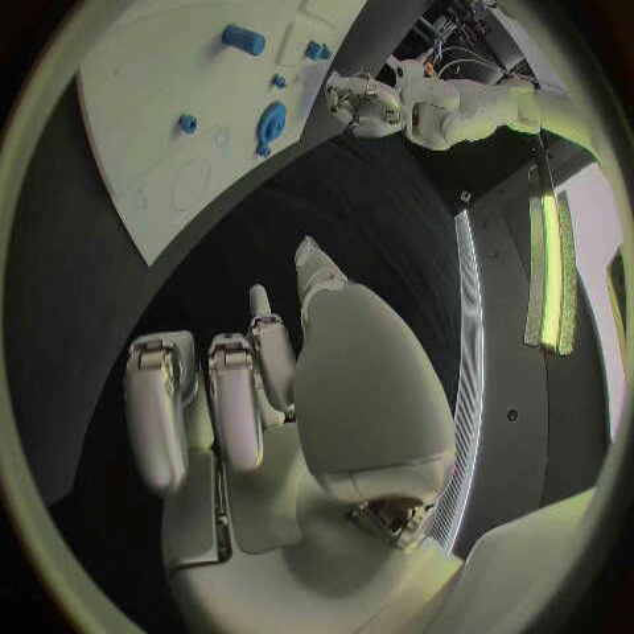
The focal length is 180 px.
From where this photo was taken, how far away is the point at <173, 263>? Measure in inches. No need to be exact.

Maybe 10 inches.

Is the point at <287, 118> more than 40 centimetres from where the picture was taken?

no

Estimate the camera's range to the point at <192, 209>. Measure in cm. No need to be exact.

About 20 centimetres.

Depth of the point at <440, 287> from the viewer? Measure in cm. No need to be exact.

145 centimetres from the camera.

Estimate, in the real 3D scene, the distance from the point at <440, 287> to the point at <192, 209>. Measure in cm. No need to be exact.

Roughly 188 centimetres.

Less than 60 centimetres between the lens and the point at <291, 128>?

yes

